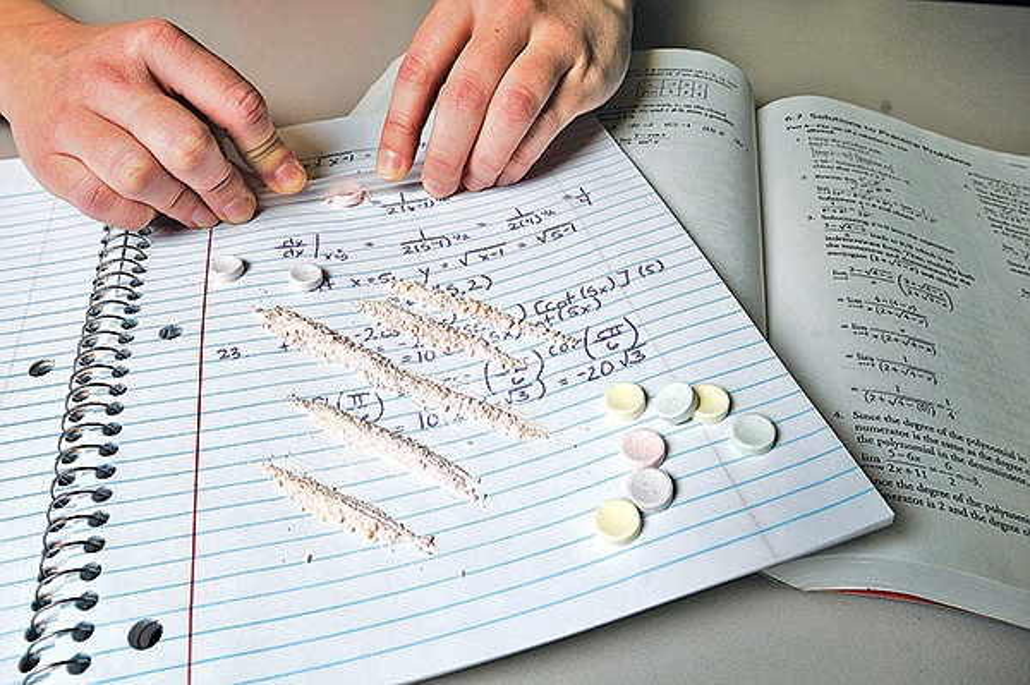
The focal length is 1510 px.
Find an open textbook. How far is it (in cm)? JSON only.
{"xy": [869, 308], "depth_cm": 53.4}
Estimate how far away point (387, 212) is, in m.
0.57
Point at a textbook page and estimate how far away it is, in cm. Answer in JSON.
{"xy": [685, 155], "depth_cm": 59.1}
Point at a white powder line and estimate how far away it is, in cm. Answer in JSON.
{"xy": [392, 375], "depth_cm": 50.2}
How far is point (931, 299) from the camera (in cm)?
54.4
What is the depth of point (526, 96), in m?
0.56
